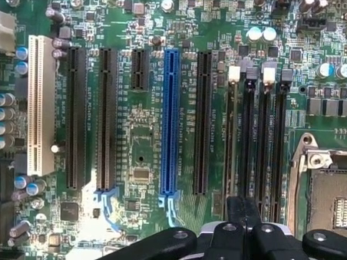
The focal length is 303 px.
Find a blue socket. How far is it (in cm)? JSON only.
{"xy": [171, 122], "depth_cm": 18.5}
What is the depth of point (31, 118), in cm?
18.0
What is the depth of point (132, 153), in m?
0.195
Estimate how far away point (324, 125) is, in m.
0.193
